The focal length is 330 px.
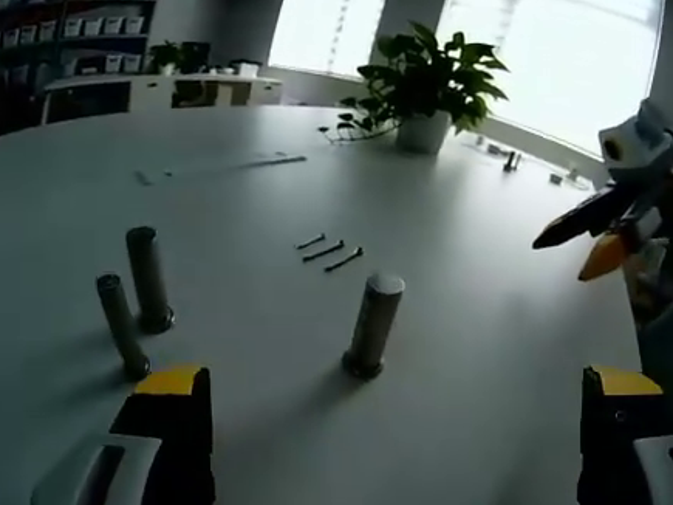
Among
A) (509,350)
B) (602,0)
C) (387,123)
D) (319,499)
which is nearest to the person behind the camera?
(319,499)

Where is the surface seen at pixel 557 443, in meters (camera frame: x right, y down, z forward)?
(0.131, 0.125, 0.145)

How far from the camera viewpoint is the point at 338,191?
1.505 ft

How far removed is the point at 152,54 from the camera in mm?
2410

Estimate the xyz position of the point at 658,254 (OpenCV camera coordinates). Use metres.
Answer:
(1.797, 0.056, 1.185)

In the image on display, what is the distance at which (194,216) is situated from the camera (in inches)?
12.74

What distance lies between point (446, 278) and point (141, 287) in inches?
10.25

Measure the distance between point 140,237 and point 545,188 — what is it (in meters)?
1.014

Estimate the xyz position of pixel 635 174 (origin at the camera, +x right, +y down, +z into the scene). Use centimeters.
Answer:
(27.3, -6.9, 20.3)

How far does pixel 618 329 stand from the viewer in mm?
253

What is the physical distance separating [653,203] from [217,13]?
234.99 inches

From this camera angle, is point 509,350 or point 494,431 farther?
point 509,350

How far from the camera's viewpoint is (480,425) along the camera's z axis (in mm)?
163

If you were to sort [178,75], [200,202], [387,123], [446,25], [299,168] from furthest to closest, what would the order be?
[178,75]
[446,25]
[387,123]
[299,168]
[200,202]

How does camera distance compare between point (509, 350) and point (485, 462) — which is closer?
point (485, 462)

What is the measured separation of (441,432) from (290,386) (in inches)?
3.51

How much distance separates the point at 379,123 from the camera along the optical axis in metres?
0.734

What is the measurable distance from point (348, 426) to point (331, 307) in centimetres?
9.9

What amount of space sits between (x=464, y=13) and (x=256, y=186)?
261.4 cm

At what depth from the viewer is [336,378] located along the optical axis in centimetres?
18.6

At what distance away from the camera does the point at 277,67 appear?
3.596 m

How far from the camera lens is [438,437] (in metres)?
0.155

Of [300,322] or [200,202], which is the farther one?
[200,202]
